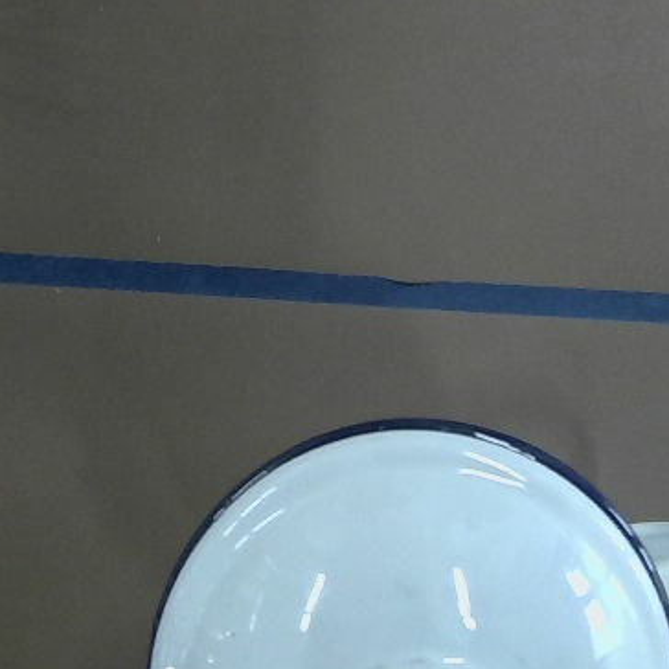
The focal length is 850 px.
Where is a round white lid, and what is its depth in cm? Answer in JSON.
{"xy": [416, 616], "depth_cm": 18.6}
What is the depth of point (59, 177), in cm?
27.9
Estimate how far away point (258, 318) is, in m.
0.28
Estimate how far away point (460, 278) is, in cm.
27.7
